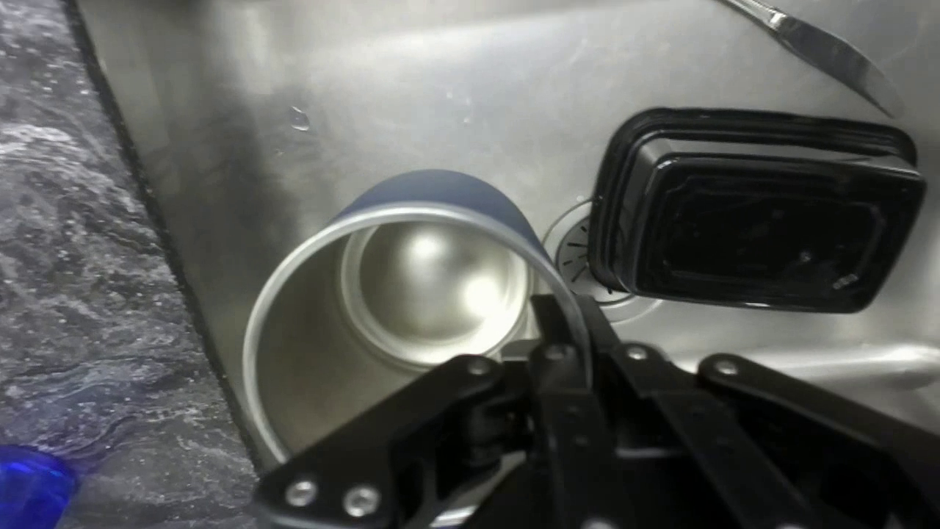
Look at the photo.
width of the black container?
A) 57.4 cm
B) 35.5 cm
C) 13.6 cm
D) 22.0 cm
C
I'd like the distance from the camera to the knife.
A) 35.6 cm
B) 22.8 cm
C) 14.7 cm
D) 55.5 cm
A
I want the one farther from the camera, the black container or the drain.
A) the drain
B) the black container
A
